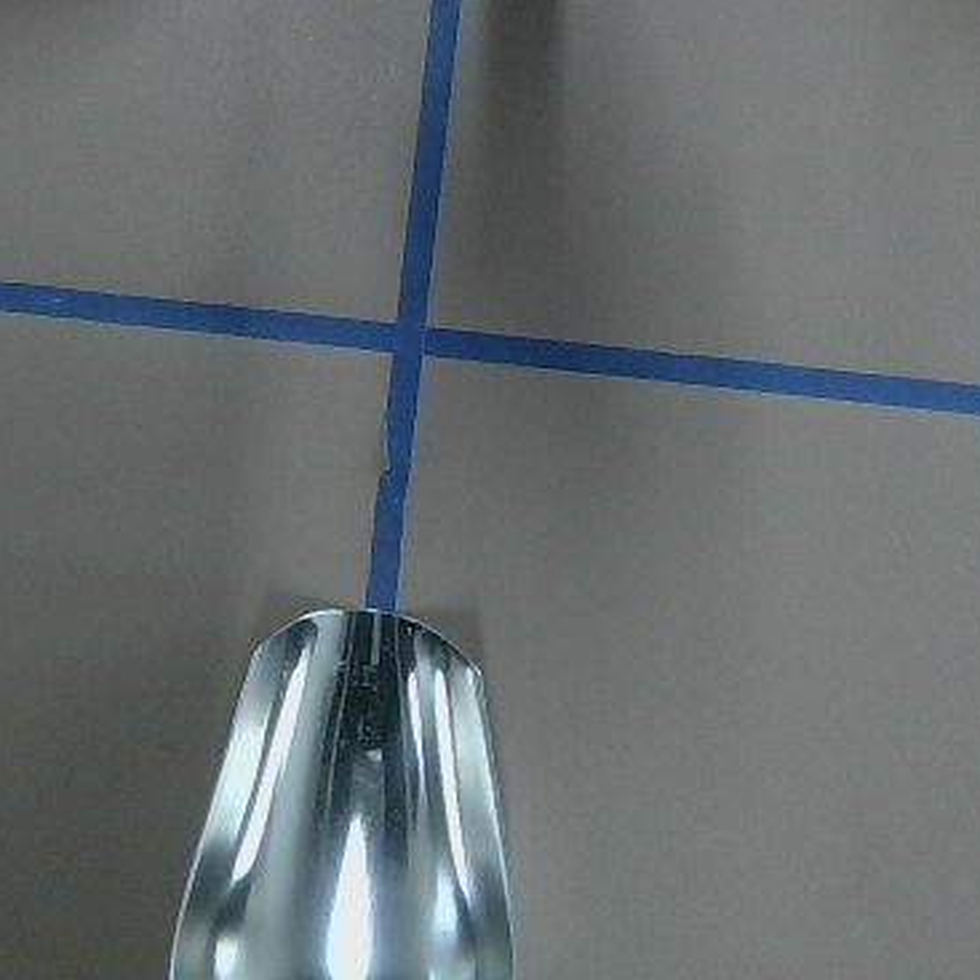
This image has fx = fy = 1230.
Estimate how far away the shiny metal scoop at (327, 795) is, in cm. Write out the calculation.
Physical span ~ 8.5 cm
Endpoints: (214, 795), (495, 795)
Span in pixels = 495 - 214 = 281 px
Depth = focal length * physical span / span in pixels = 1230 * 8.5 / 281 = 37.2 cm
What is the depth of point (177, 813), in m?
0.390
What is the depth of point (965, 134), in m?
0.428
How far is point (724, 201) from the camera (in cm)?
42.2
